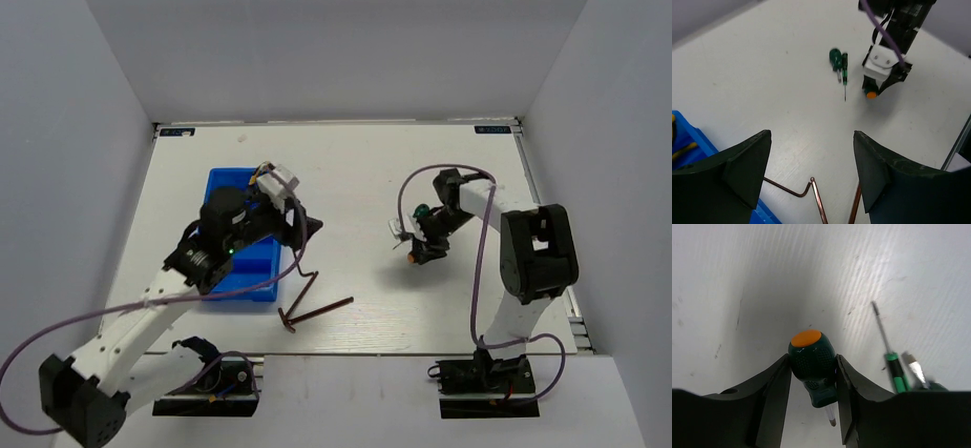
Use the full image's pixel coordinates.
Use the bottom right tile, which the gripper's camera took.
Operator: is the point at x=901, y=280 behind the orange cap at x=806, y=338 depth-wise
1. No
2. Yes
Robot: 2
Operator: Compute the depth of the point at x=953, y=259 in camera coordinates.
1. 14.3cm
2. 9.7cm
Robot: 1
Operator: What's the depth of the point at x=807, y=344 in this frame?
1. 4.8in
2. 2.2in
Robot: 1
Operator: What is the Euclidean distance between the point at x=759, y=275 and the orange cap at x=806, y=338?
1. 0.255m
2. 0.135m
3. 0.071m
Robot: 3
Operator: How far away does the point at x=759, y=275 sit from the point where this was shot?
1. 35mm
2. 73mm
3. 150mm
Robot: 3
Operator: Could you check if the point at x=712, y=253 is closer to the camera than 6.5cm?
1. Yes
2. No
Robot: 2
